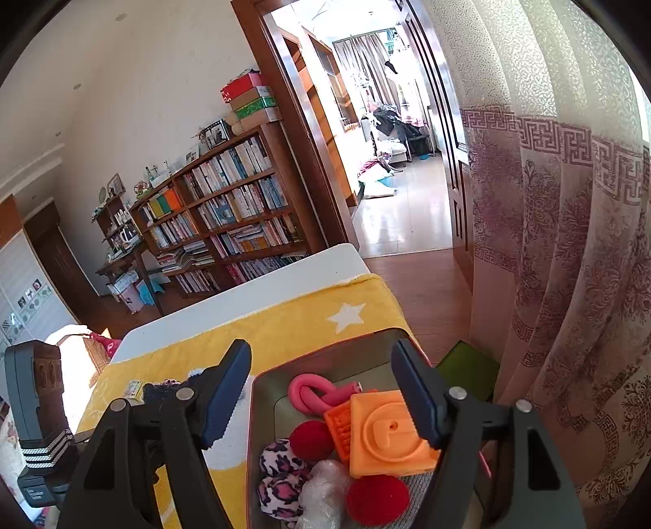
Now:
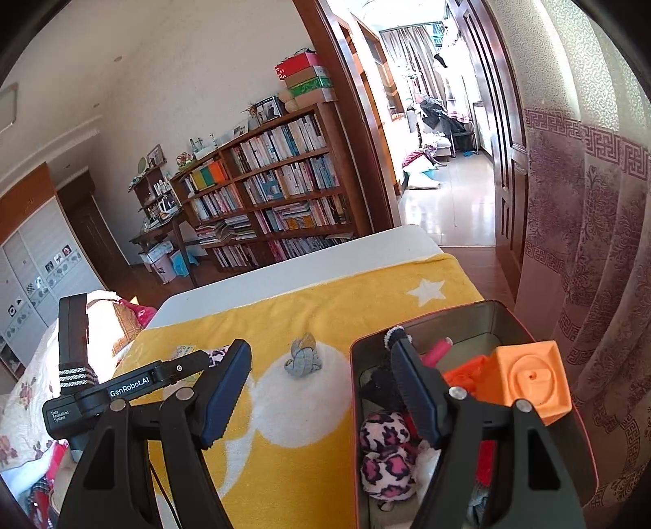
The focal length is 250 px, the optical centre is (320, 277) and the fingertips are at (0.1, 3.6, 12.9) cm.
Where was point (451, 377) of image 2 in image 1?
[328, 417]
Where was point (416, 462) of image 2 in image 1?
[302, 488]
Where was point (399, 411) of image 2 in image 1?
[293, 441]
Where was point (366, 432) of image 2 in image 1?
[263, 459]
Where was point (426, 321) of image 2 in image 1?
[325, 353]
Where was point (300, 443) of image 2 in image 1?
[226, 466]
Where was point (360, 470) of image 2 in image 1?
[257, 492]
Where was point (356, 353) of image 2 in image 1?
[262, 386]
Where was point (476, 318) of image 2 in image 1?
[379, 346]
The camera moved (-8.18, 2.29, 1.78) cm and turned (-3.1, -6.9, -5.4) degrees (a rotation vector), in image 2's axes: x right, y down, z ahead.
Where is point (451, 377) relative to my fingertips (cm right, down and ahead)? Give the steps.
Match in image 1: (328, 417)
Lens distortion: too large to triangulate
Estimated depth ≈ 17.7 cm
Right of the camera ≈ 11.0 cm
Down from the camera ≈ 8.4 cm
Offset = (right, down, depth) − fingertips = (11.0, 8.4, 17.7) − (0.1, 3.6, 12.9) = (10.9, 4.8, 4.8) cm
Between the fingers? no
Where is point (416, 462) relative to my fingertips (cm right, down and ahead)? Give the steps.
Match in image 1: (302, 488)
Lens distortion: too large to triangulate
Estimated depth ≈ 13.7 cm
Right of the camera ≈ 7.1 cm
Down from the camera ≈ 13.6 cm
Offset = (right, down, depth) − fingertips = (7.1, 13.6, 13.7) − (0.1, 3.6, 12.9) = (7.0, 10.0, 0.8) cm
Between the fingers? no
